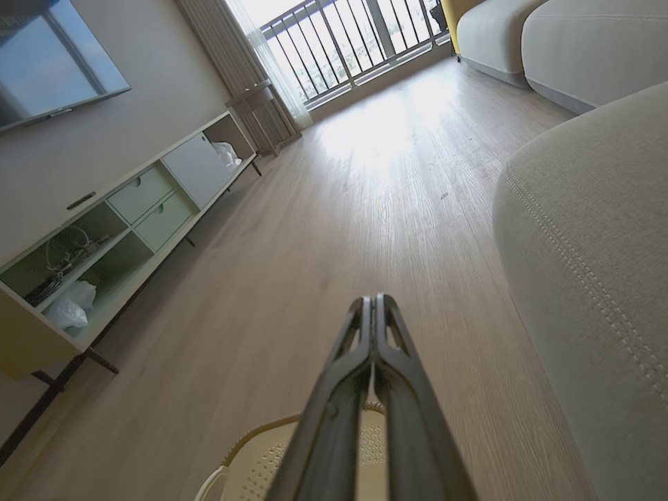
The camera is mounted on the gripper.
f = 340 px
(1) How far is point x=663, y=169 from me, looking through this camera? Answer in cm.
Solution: 24.2
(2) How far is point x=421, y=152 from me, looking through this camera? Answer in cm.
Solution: 148.3
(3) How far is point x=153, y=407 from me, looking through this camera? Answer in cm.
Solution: 101.8
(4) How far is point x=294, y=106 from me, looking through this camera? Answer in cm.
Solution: 319.7
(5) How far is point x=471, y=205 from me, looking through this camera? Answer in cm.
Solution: 98.2
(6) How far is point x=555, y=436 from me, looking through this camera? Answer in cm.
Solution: 44.4
